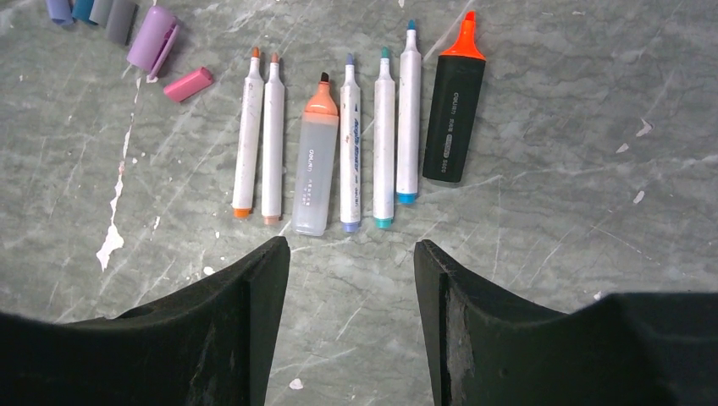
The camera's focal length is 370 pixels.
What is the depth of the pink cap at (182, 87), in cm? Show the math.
True size ≈ 3.3 cm
Opposite edges: (168, 96), (210, 73)
Size in the image = sqrt((210 - 168)^2 + (96 - 73)^2) = 48 px
Distance = focal length * true size / size in the image = 370 * 3.3 / 48 = 25.4 cm
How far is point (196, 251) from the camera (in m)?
0.268
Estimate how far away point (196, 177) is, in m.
0.260
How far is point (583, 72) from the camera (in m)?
0.216
